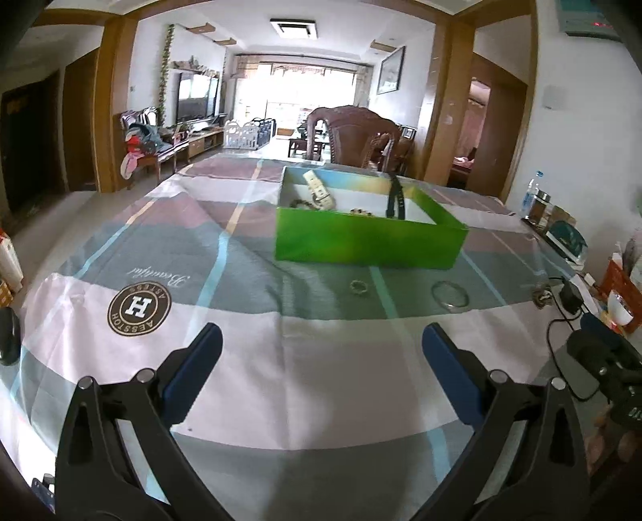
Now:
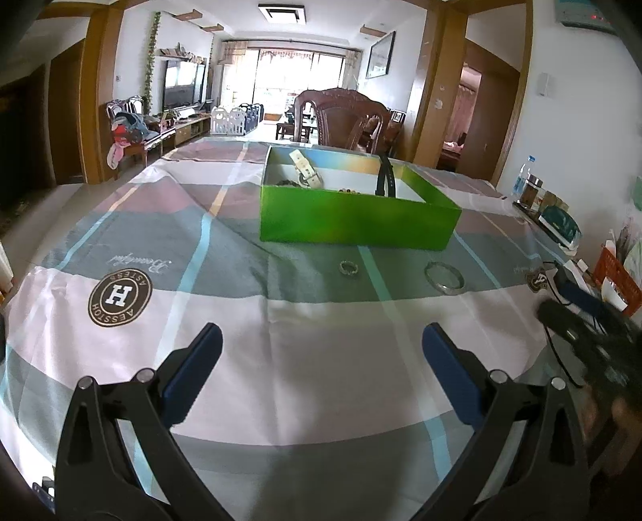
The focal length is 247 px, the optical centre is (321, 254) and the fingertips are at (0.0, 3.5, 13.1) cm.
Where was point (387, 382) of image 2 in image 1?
[393, 394]
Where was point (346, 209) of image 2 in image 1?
[358, 230]
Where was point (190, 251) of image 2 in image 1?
[208, 268]
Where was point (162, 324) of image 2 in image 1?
[181, 336]
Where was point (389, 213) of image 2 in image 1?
[398, 234]
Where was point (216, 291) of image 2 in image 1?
[233, 306]
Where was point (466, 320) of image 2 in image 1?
[470, 337]
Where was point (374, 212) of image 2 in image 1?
[384, 233]
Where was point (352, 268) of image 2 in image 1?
[362, 287]
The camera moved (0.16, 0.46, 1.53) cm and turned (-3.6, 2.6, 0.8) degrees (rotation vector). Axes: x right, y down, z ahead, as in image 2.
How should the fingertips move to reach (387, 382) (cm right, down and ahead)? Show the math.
Same point in image 1: (393, 394)
Lens distortion: too large to triangulate
Estimated depth ≈ 17.3 cm
Right of the camera ≈ 5.2 cm
Down from the camera ≈ 10.3 cm
From the fingertips = (right, down, depth) − fingertips = (5.2, 10.3, 17.3) − (0.0, 3.5, 13.1) = (5.2, 6.8, 4.2) cm
Between the fingers? no
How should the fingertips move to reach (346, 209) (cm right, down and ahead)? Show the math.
Same point in image 1: (358, 230)
Lens distortion: small
Without the rotation = (358, 230) rotated by (3.6, -2.6, -0.8) degrees = (346, 214)
Disparity in y = 214 − 209 = 5 px, too small to triangulate
Estimated depth ≈ 28.3 cm
Right of the camera = (x − centre x) × depth ÷ focal length = (346 − 321) × 28.3 ÷ 247 = 2.9 cm
Down from the camera = (y − centre y) × depth ÷ focal length = (209 − 254) × 28.3 ÷ 247 = -5.2 cm
From the fingertips = (right, down, depth) − fingertips = (2.9, -5.2, 28.3) − (0.0, 3.5, 13.1) = (2.9, -8.7, 15.2) cm
Between the fingers? no
